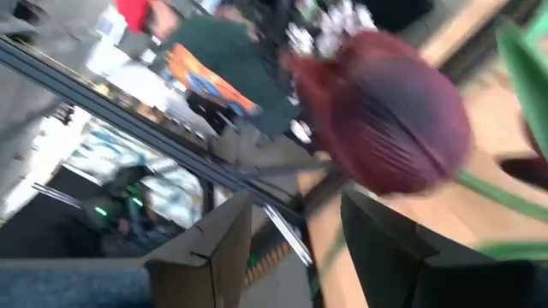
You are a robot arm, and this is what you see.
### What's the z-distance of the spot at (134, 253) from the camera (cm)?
Roughly 232.3 cm from the viewpoint.

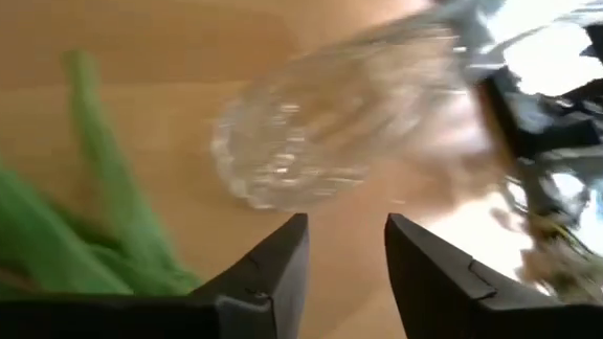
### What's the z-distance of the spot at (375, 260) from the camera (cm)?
Roughly 20.4 cm from the viewpoint.

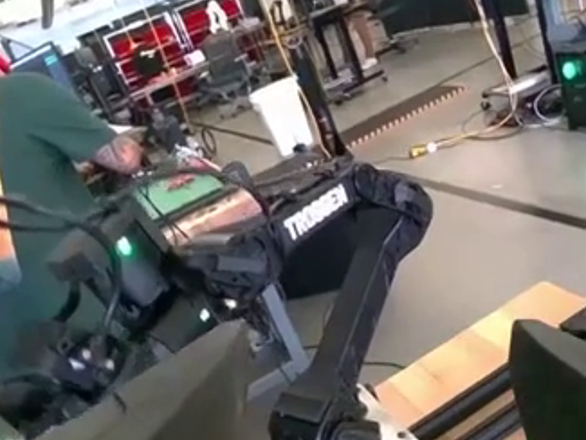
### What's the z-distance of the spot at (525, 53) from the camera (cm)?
Roughly 440.3 cm from the viewpoint.

